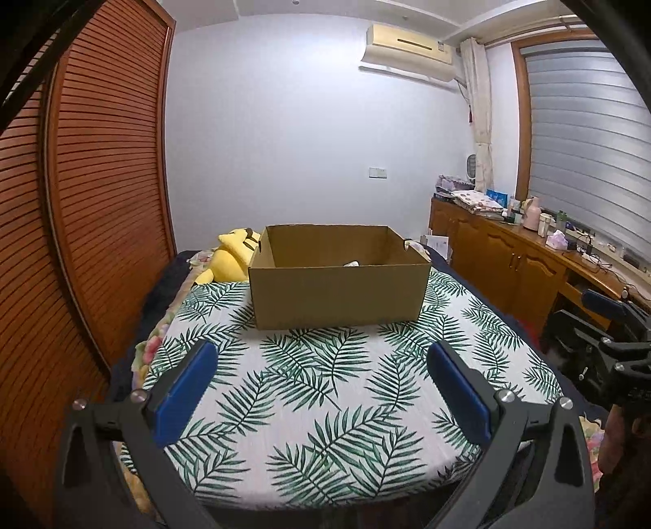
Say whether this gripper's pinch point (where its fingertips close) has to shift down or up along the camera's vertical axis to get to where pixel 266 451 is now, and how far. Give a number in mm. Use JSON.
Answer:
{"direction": "down", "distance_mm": 171}

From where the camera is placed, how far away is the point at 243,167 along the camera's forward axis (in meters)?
1.911

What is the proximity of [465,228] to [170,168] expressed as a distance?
2575 mm

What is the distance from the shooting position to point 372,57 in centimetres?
151.6

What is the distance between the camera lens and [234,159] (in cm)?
186.6

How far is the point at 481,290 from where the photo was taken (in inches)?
64.24

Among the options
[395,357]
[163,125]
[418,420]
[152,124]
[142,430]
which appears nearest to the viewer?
[142,430]

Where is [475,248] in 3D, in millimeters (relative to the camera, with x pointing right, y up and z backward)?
(1185, 172, -1681)

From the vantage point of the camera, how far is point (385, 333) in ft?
1.401

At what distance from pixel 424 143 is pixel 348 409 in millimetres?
2405

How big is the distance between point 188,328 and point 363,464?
375 millimetres

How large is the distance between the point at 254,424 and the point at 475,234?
195.8 cm

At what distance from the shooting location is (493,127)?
62.98 inches

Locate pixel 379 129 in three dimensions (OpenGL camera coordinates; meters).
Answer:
(0.500, 1.242, -1.925)

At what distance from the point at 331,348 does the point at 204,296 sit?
0.318 metres

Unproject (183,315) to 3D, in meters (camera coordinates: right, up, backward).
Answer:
(-0.284, -0.093, -0.448)

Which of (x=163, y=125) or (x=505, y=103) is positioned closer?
(x=163, y=125)

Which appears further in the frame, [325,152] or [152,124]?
[325,152]

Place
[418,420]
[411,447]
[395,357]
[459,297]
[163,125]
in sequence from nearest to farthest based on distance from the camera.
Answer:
[411,447]
[418,420]
[395,357]
[459,297]
[163,125]

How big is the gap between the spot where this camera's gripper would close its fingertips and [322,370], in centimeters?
24.7

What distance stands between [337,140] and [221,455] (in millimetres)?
2179

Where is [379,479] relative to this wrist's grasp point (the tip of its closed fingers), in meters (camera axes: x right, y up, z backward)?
(0.060, -0.189, -0.062)

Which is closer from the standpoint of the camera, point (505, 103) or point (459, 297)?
point (459, 297)

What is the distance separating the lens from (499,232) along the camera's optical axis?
4.631ft

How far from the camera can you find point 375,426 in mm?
259

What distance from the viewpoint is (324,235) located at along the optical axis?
0.606m

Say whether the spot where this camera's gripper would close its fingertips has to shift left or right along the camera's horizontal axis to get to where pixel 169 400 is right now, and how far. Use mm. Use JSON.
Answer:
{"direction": "left", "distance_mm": 53}
